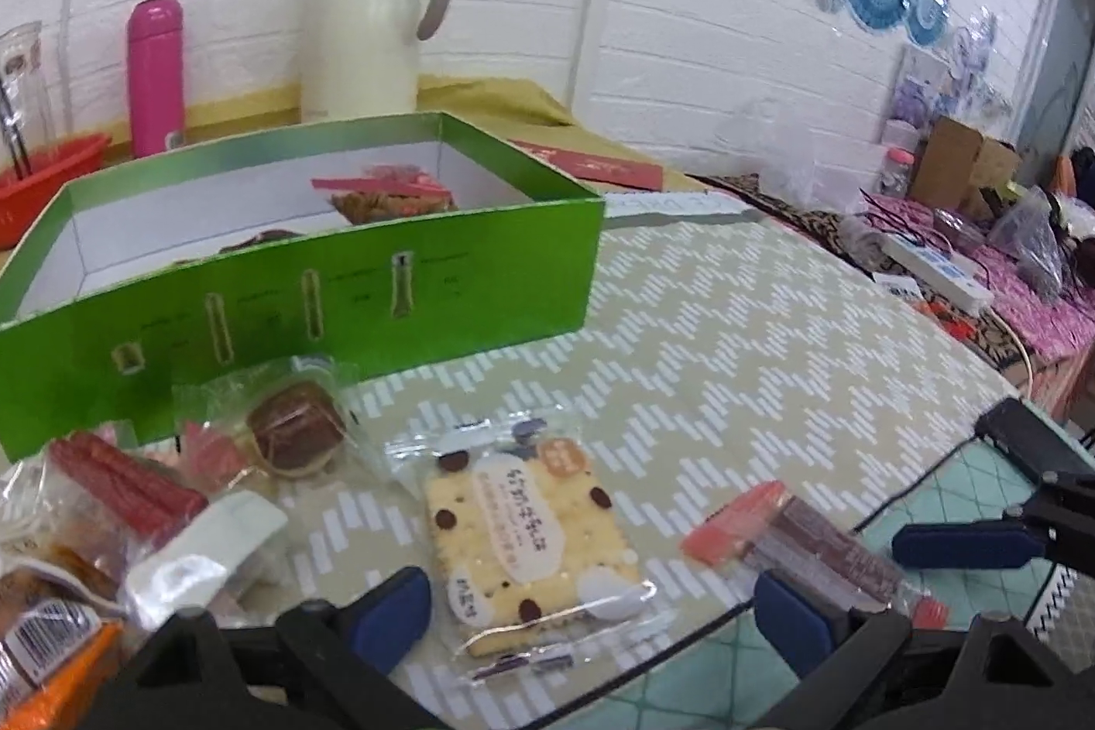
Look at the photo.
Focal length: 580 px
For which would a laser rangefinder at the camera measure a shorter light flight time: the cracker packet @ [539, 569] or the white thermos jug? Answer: The cracker packet
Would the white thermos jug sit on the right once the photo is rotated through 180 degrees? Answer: Yes
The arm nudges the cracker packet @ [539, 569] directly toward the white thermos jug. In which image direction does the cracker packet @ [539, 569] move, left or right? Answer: Left
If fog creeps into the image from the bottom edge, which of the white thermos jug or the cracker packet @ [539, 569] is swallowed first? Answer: The cracker packet
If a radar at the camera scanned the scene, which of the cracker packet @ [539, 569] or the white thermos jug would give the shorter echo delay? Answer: The cracker packet
